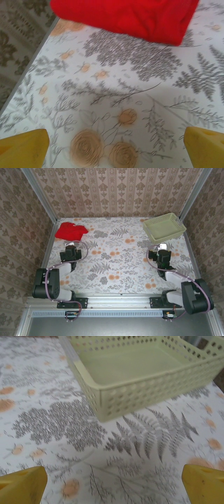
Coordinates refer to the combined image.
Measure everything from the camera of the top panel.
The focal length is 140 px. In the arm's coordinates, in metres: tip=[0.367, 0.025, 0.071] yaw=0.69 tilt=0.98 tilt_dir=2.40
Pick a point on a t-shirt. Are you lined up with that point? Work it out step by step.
T-shirt: pixel (126, 17)
Going straight down, the gripper lands at: (127, 142)
Offset right in the image: about 0.014 m
Offset up in the image: about 0.148 m
Image right, in the arm's axes = (cos(yaw), sin(yaw)) = (cos(0.69), sin(0.69)) = (0.771, 0.637)
Image up, in the arm's axes = (-sin(yaw), cos(yaw)) = (-0.637, 0.771)
Move = offset right * image right + offset up * image up = 0.014 * (0.771, 0.637) + 0.148 * (-0.637, 0.771) = (-0.083, 0.123) m
New position = tip + move = (0.367, 0.025) + (-0.083, 0.123) = (0.284, 0.148) m
Length of the move = sqrt((-0.083)^2 + 0.123^2) = 0.148 m
Lined up (within 0.02 m)? 0.148 >= 0.02, so no
